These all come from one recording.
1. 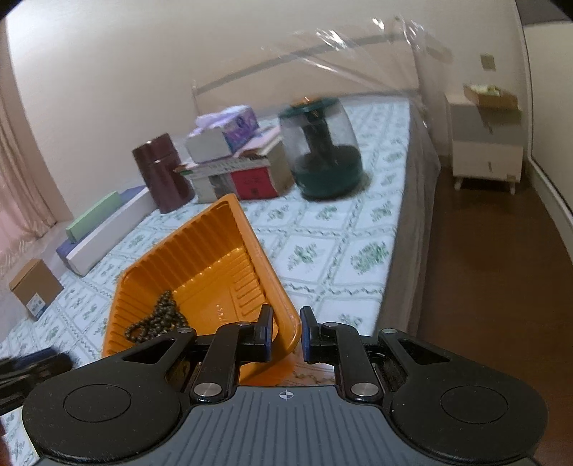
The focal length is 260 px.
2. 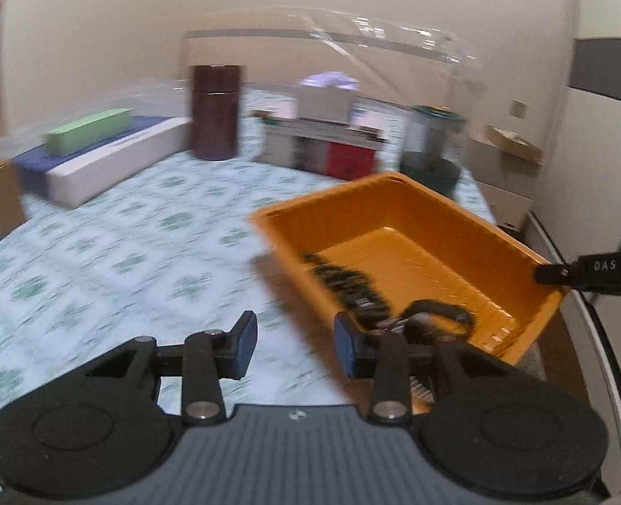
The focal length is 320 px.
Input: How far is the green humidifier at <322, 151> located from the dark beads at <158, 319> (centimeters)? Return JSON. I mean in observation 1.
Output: {"estimate_cm": 32}
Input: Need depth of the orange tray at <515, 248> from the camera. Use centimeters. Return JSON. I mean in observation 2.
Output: {"estimate_cm": 27}
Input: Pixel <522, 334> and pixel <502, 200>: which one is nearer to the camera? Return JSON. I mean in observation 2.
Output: {"estimate": "pixel <522, 334>"}
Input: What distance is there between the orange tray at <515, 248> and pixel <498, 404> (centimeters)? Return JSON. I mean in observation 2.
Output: {"estimate_cm": 27}
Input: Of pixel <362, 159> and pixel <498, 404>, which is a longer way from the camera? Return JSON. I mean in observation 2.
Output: {"estimate": "pixel <362, 159>"}
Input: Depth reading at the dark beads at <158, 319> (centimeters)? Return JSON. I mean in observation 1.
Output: {"estimate_cm": 25}
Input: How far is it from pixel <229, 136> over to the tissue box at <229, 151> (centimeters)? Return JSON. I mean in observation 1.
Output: {"estimate_cm": 3}
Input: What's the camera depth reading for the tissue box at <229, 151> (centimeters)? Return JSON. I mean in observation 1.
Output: {"estimate_cm": 45}
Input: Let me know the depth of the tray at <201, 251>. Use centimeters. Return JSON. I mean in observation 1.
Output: {"estimate_cm": 31}
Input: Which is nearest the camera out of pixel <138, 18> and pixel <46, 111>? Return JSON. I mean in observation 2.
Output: {"estimate": "pixel <46, 111>"}
